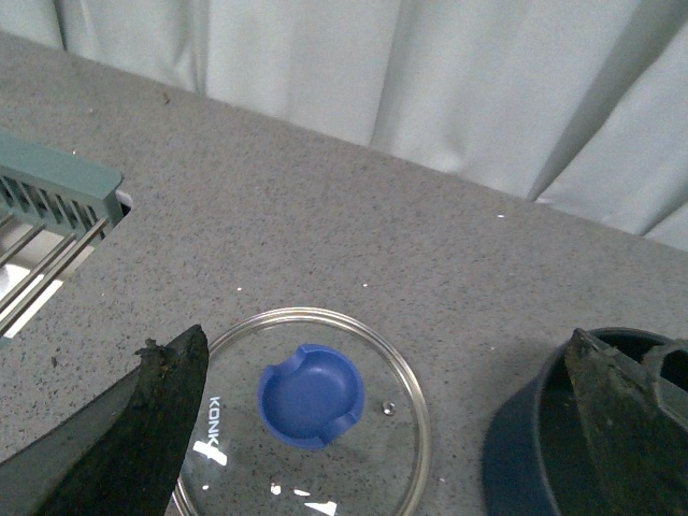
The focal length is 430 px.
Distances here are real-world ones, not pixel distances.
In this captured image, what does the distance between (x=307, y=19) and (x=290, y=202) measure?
17.3cm

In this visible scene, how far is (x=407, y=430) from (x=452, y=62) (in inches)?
12.89

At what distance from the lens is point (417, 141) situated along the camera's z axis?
0.47 m

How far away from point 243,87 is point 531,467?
1.480 ft

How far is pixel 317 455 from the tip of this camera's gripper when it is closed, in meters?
0.20

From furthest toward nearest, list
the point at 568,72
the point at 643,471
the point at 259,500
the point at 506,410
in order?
the point at 568,72
the point at 506,410
the point at 259,500
the point at 643,471

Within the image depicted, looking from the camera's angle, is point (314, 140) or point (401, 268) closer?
point (401, 268)

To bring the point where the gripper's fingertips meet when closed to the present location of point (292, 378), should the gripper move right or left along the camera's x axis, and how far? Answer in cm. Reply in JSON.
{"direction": "left", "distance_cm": 3.9}

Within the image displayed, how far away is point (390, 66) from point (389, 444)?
348mm

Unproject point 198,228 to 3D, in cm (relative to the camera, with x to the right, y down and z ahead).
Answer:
(-12.7, -3.2, 37.6)

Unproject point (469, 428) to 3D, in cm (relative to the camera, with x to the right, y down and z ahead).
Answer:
(8.8, 11.5, 30.1)

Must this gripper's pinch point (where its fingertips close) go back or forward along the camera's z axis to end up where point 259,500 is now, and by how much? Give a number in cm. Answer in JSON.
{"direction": "forward", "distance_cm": 15.0}

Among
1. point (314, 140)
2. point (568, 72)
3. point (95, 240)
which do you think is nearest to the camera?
point (568, 72)

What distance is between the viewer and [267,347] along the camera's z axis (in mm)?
314

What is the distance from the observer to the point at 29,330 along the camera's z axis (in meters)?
0.30

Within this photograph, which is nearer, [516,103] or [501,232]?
[516,103]

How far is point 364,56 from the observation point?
1.353ft

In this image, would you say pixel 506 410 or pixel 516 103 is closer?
pixel 506 410

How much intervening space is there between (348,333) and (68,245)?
11.83 inches

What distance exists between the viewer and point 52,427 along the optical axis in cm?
26.1

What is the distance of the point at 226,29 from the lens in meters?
0.44

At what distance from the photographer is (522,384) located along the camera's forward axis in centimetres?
32.9

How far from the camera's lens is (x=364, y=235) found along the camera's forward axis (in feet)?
1.32

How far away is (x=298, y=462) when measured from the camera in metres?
0.27

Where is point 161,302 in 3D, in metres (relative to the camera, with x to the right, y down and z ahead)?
(-0.138, 0.029, 0.325)

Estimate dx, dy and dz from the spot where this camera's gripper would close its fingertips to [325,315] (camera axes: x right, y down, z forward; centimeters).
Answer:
(-2.3, 1.8, 23.1)

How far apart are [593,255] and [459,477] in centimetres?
28.2
